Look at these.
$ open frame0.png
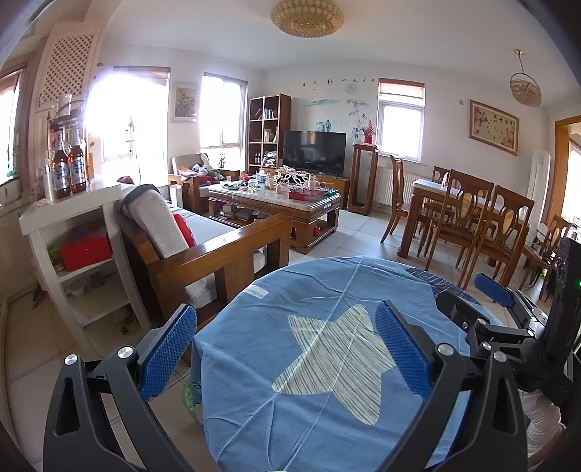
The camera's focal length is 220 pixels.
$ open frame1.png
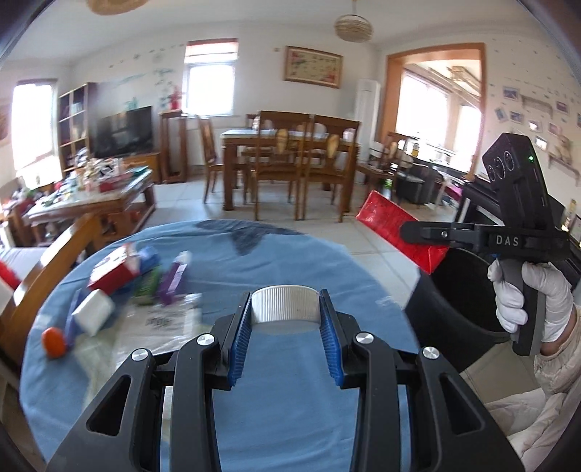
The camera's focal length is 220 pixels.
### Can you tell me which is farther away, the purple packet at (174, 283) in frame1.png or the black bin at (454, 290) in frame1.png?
The black bin

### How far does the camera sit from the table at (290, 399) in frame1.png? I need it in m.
0.18 meters

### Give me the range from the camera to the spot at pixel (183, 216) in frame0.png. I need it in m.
1.96 meters

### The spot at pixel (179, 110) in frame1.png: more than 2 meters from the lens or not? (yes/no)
Yes

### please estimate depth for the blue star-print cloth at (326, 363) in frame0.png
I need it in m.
0.28 meters

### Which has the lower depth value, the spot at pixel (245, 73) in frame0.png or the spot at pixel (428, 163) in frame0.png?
The spot at pixel (428, 163) in frame0.png

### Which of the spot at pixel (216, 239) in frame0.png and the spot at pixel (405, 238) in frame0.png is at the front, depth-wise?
The spot at pixel (216, 239) in frame0.png

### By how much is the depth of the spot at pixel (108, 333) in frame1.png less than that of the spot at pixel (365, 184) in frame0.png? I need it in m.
3.34 meters

